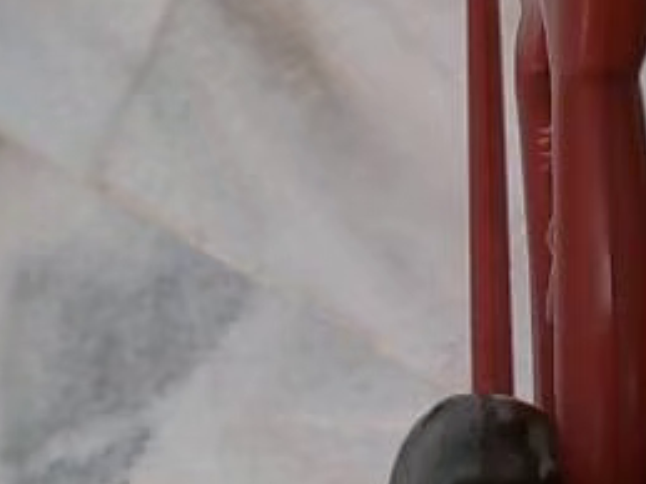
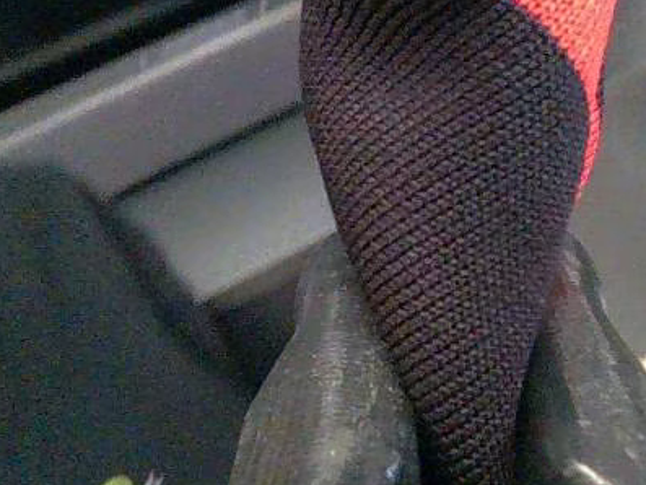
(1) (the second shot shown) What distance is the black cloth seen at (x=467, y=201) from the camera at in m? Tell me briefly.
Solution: Looks like 0.056 m.
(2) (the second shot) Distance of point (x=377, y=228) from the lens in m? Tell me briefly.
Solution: Around 0.060 m.
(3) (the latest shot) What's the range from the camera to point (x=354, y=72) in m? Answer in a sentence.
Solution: The camera is 0.060 m from point (x=354, y=72).
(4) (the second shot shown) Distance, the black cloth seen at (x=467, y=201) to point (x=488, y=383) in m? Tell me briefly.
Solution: Looks like 0.017 m.
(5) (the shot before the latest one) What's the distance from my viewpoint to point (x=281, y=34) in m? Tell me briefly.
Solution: Roughly 0.675 m.
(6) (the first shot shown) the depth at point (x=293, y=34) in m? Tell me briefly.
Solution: Maybe 0.672 m.
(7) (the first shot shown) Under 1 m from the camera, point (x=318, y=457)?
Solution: yes
